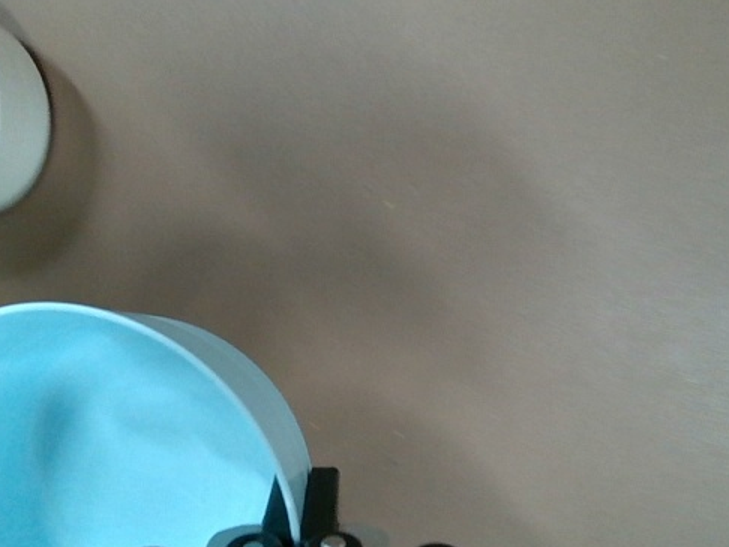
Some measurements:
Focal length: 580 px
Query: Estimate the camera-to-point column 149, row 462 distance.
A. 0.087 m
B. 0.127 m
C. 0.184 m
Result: C
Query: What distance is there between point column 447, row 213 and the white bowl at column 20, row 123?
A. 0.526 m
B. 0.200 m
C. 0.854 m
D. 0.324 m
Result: B
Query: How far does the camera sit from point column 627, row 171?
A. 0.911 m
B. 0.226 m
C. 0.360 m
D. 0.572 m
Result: B
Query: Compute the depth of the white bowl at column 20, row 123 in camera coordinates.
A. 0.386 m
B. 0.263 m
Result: B
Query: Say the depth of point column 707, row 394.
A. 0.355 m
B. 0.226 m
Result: B
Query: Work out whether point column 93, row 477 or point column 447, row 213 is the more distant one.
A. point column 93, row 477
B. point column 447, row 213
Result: B
